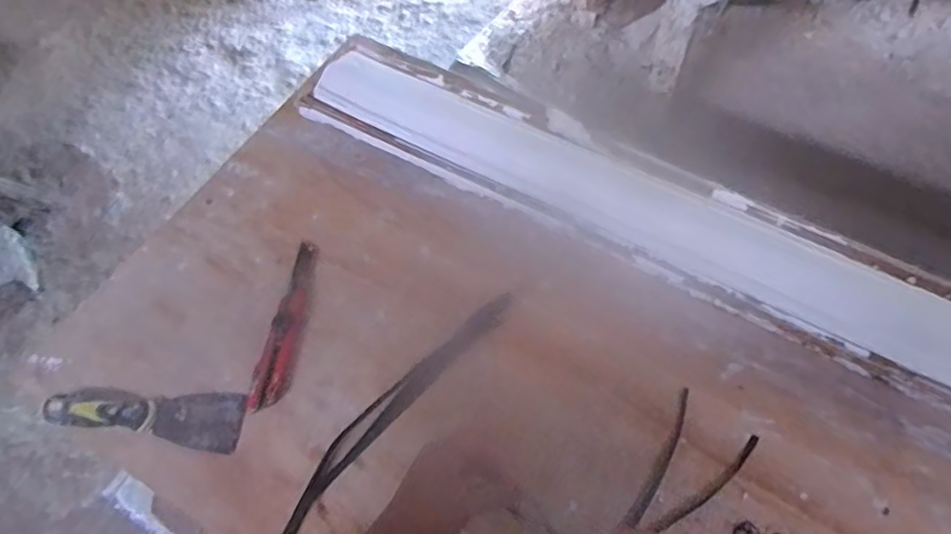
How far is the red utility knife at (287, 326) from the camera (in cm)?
66.2
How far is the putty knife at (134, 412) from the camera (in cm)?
61.6
